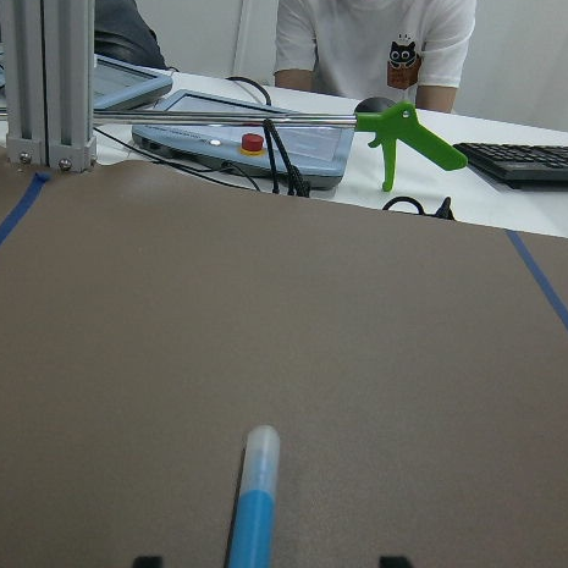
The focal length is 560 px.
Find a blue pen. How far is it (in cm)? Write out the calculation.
Location: (252, 531)
Opposite edges: (238, 495), (273, 499)
Apparent size = sqrt((273 - 238)^2 + (499 - 495)^2) = 35 px
True size: about 1.5 cm
Distance = focal length * true size / apparent size = 560 * 1.5 / 35 = 24.0 cm
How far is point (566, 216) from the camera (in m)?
0.794
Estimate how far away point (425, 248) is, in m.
0.456
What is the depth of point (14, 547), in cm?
21.6
